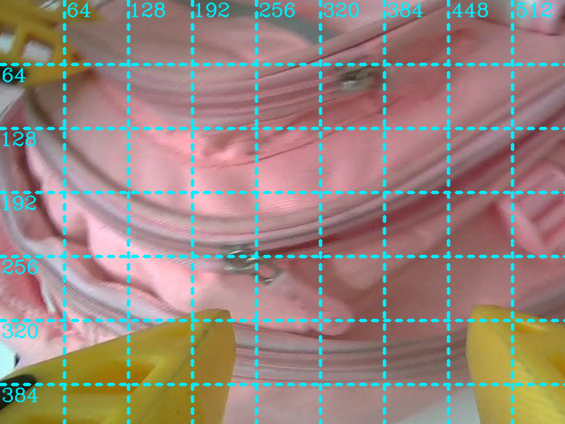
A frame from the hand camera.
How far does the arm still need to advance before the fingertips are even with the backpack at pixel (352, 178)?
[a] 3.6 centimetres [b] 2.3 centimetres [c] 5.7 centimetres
c
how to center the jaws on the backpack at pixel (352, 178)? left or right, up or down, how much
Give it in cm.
0.2 centimetres to the right, 0.8 centimetres up
